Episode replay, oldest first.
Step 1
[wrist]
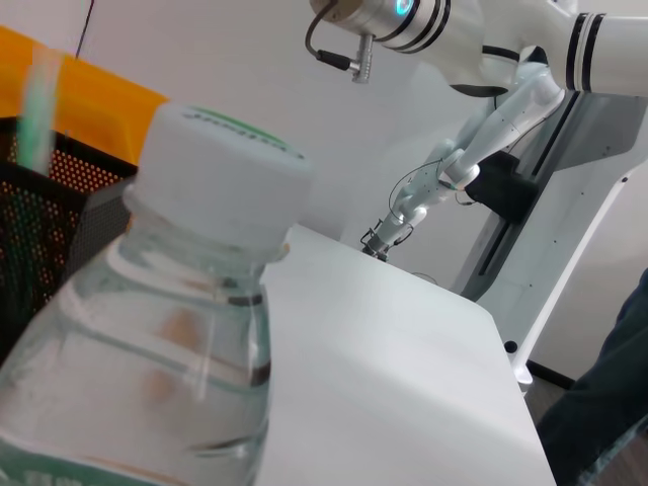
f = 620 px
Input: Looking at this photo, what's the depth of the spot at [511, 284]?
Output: 74.9 in
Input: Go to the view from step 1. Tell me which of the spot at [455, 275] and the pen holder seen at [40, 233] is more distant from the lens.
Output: the spot at [455, 275]
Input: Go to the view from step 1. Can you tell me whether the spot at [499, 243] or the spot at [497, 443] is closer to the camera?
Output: the spot at [497, 443]
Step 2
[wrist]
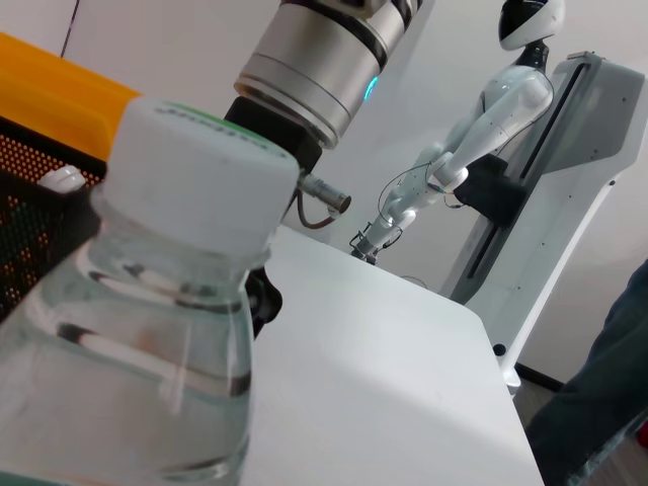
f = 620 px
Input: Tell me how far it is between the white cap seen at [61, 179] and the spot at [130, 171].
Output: 7.5 in
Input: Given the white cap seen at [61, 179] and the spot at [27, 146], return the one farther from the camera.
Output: the spot at [27, 146]
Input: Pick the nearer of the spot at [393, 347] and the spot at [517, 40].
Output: the spot at [393, 347]
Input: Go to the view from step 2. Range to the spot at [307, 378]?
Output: 16.5 in
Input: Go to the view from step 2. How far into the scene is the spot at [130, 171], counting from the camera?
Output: 3.9 in
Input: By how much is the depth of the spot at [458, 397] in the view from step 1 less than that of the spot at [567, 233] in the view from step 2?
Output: 52.4 in
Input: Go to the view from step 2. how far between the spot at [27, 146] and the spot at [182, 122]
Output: 9.7 in
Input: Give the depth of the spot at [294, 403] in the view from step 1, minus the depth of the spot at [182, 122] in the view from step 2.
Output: 11.0 in
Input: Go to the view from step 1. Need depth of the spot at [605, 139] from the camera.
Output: 70.1 in
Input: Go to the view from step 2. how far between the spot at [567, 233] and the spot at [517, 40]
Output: 23.3 in
